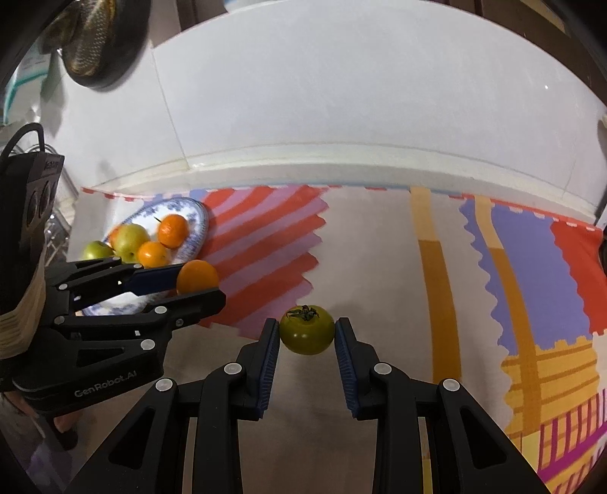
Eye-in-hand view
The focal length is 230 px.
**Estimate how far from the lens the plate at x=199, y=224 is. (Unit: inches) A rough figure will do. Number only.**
10

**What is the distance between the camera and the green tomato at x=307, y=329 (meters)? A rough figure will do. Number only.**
0.11

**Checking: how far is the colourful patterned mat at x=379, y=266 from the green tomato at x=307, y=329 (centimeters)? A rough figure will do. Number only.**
12

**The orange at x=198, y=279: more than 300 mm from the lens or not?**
No.

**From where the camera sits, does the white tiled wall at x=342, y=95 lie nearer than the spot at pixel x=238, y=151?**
Yes.

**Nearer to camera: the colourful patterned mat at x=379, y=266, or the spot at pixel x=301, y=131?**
colourful patterned mat at x=379, y=266

